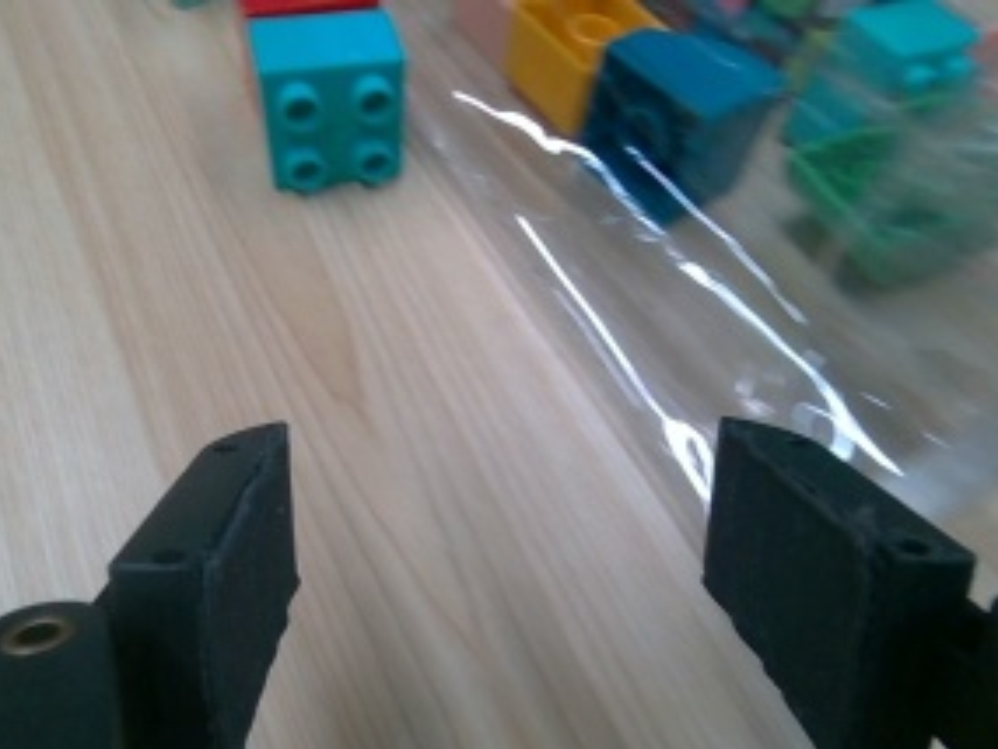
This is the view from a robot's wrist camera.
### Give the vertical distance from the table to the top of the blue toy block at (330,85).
Measured up from the table, the highest point of the blue toy block at (330,85) is at 32 millimetres.

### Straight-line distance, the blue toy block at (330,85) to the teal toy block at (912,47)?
The estimated distance from the teal toy block at (912,47) to the blue toy block at (330,85) is 133 millimetres.

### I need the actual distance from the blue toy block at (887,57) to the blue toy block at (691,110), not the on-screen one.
Measured point to point, the blue toy block at (887,57) and the blue toy block at (691,110) are 57 millimetres apart.

